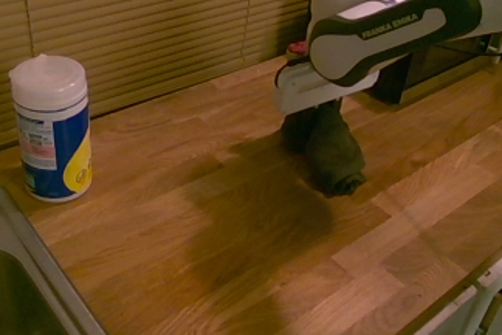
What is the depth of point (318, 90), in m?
1.022
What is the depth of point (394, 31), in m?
0.753
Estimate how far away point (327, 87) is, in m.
1.028
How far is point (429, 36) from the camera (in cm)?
72.3
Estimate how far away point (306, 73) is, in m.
0.985
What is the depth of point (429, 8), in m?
0.711
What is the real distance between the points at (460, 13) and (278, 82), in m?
0.354
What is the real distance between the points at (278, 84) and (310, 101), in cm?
7.3
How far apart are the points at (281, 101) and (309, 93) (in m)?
0.050
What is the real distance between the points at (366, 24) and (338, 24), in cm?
4.7
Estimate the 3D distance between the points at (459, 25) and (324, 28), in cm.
18.8
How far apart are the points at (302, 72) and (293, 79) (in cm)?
2.1
